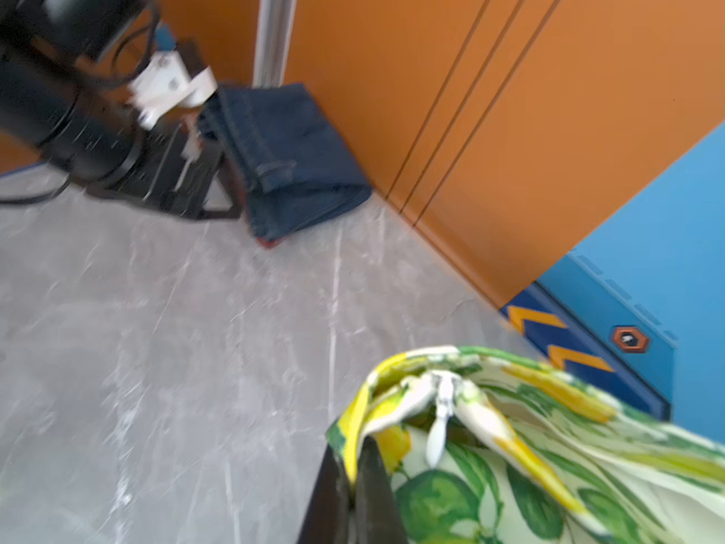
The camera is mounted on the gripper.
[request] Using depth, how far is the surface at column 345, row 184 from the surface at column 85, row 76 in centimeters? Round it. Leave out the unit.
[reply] 37
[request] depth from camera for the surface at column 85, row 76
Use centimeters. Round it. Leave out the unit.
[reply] 24
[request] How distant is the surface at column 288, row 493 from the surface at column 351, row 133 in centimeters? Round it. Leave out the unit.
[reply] 55
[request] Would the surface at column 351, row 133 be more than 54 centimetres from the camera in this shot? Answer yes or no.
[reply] yes
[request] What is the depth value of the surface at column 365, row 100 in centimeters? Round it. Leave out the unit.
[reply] 64
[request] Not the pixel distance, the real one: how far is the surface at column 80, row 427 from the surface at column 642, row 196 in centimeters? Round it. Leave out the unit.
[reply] 66
